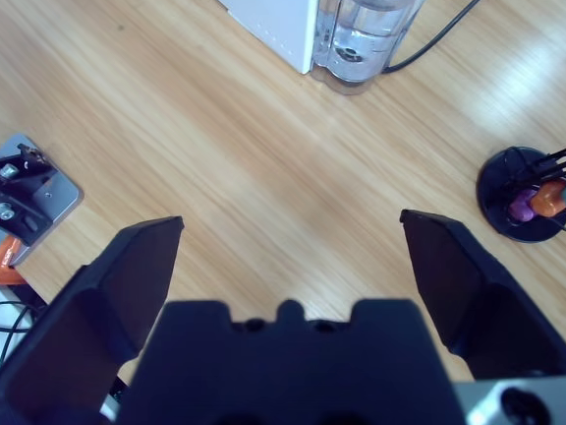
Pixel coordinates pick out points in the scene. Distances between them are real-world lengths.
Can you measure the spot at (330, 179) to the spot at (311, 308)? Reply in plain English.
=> Estimated: 5.7 inches.
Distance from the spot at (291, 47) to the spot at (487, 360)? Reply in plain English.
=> About 13.4 inches apart.
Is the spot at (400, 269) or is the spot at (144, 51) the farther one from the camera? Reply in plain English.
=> The spot at (144, 51) lies farther out.
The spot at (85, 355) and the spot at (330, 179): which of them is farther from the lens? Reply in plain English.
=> Probably the spot at (330, 179).
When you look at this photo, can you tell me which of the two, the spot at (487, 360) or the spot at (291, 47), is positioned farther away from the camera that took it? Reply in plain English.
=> The spot at (291, 47) is more distant.
